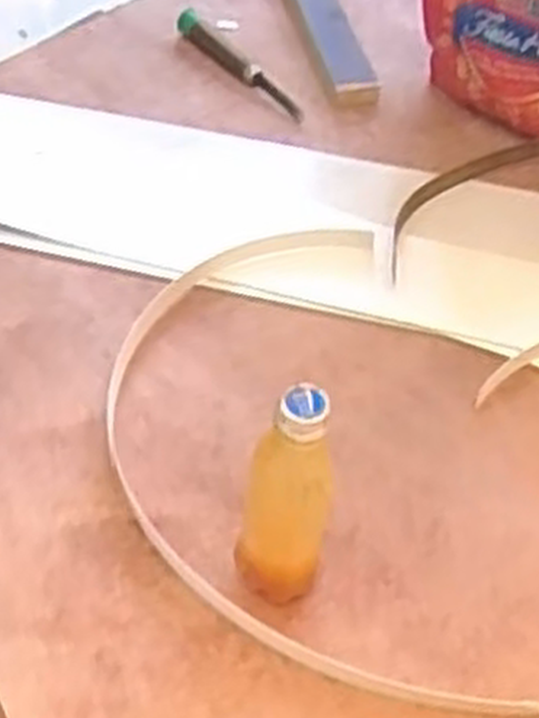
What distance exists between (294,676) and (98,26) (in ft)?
2.572

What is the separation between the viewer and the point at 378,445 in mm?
857

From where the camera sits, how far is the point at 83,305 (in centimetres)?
95.3

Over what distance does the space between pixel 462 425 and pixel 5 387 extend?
37.2 centimetres

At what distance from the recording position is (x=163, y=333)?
940 millimetres

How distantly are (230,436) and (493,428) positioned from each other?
20.8 centimetres

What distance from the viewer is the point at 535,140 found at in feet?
3.538

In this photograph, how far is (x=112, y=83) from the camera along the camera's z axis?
1177mm

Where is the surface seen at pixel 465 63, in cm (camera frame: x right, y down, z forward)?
(18.9, -28.3, 110.0)

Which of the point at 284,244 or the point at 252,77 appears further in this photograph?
the point at 252,77

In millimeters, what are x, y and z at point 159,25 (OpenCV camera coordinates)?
(-117, -350, 1205)

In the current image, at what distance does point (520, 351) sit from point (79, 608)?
410mm

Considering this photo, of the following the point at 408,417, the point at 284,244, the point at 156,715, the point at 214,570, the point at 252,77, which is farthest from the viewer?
the point at 252,77

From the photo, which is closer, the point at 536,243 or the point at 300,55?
the point at 536,243

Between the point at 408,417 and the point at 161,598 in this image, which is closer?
the point at 161,598

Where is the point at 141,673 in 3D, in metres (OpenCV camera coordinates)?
(-0.086, 0.212, 0.723)

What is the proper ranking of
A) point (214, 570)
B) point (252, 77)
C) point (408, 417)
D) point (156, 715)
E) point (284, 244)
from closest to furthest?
point (156, 715) < point (214, 570) < point (408, 417) < point (284, 244) < point (252, 77)

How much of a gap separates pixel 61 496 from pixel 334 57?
588mm

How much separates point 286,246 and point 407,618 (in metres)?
0.367

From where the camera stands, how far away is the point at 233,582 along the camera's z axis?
0.767 metres

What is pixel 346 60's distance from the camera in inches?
45.70

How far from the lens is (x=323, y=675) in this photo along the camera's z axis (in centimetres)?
72.3

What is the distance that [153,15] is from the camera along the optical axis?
1.220m
